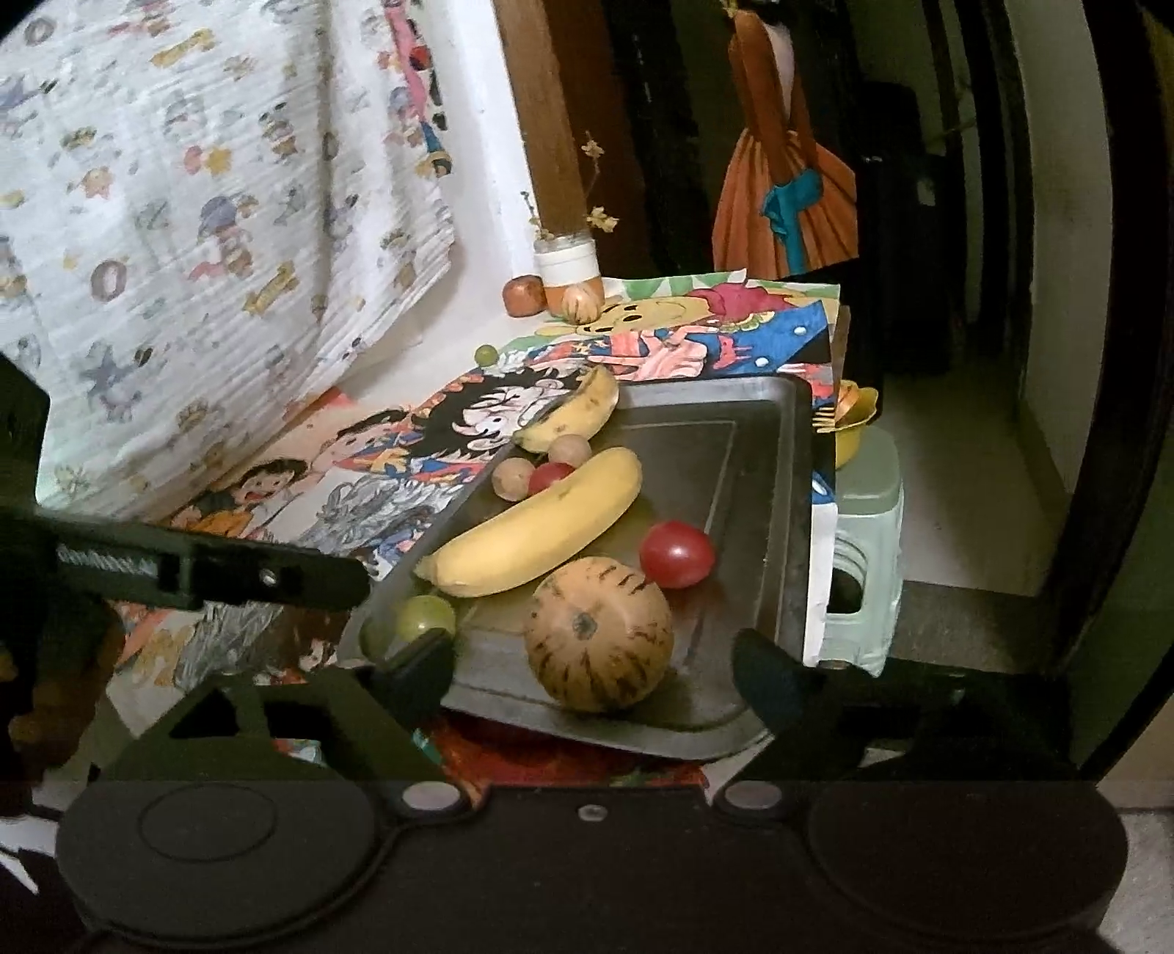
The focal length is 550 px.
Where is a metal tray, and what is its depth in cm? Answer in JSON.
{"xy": [742, 456], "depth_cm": 32.0}
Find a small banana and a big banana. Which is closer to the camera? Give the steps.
Small banana: at (573, 412), depth ~ 37.3 cm
Big banana: at (536, 525), depth ~ 26.0 cm
Compare the depths: 26.0 < 37.3
Closer: big banana
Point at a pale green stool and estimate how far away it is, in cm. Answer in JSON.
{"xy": [859, 558], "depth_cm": 73.3}
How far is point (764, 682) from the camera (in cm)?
10.8
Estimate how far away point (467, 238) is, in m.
0.693
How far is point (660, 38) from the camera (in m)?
0.699
